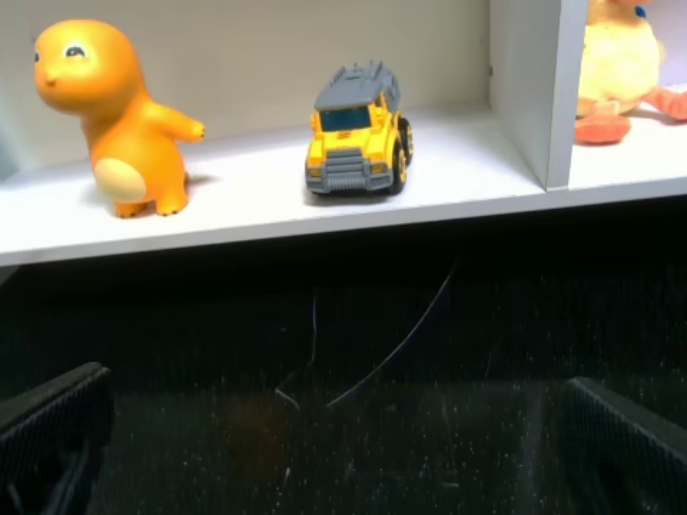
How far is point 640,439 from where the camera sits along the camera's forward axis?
7.7 cm

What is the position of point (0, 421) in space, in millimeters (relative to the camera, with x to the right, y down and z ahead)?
(-55, 26, 70)

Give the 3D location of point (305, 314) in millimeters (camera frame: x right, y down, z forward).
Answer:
(-30, 44, 364)

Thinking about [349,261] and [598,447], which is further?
[349,261]

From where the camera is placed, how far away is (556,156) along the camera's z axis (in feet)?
0.90

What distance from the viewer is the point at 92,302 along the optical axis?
16.78 inches

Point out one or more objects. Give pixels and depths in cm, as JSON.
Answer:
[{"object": "yellow truck", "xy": [355, 132], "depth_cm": 28.8}]

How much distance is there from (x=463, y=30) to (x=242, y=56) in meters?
0.20

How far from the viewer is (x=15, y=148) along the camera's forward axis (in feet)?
1.65

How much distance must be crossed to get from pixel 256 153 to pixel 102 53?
169 mm

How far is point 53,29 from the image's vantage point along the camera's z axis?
0.27m

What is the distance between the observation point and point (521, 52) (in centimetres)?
30.9

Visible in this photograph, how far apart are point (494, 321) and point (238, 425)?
0.18 m

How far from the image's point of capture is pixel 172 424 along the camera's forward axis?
291 mm

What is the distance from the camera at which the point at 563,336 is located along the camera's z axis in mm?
306

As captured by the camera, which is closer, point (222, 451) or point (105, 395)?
point (105, 395)

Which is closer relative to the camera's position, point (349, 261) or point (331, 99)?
point (331, 99)

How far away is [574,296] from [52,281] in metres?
0.49
